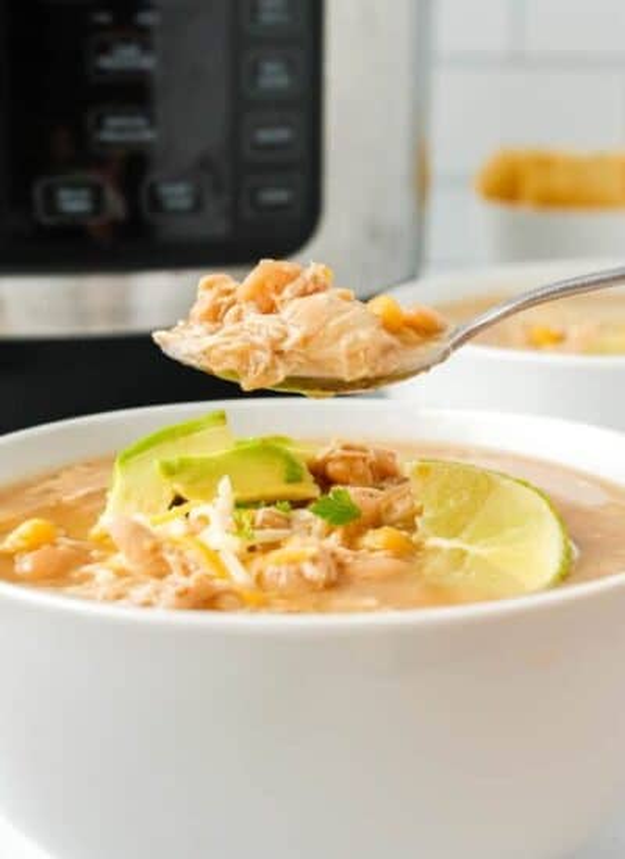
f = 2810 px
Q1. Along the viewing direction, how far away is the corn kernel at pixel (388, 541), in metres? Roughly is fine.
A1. 0.61 metres

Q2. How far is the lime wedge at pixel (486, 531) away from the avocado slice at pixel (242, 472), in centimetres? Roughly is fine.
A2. 6 centimetres

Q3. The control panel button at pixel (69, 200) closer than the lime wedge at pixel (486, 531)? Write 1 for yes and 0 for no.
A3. 0

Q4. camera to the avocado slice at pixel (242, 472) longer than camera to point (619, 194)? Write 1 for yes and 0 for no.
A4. 0

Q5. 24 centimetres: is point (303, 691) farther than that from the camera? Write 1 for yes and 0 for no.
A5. 1

